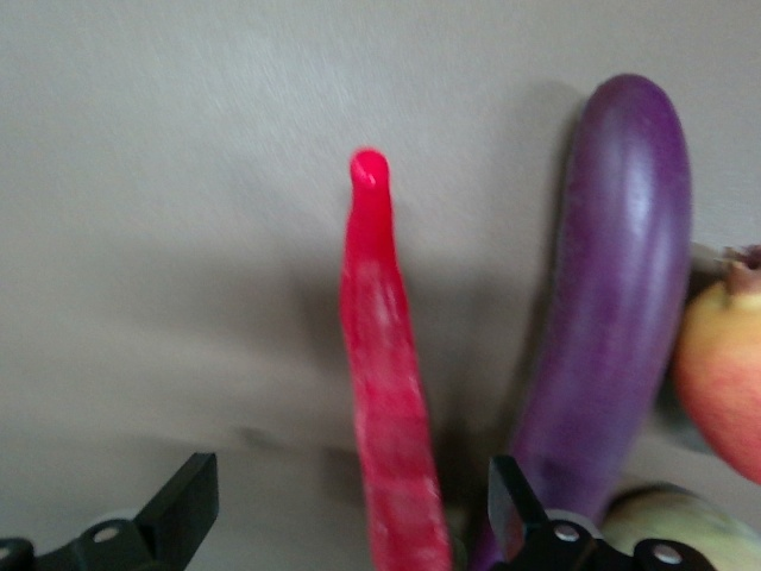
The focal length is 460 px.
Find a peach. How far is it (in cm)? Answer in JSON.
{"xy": [677, 524], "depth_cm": 17.5}
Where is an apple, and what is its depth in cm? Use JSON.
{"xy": [721, 382], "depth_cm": 12.7}
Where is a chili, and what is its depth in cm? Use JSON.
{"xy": [387, 382], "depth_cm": 16.2}
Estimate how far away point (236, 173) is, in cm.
14.9
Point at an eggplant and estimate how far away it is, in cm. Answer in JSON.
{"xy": [614, 308], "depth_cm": 12.9}
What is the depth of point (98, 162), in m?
0.14
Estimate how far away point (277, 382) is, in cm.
16.6
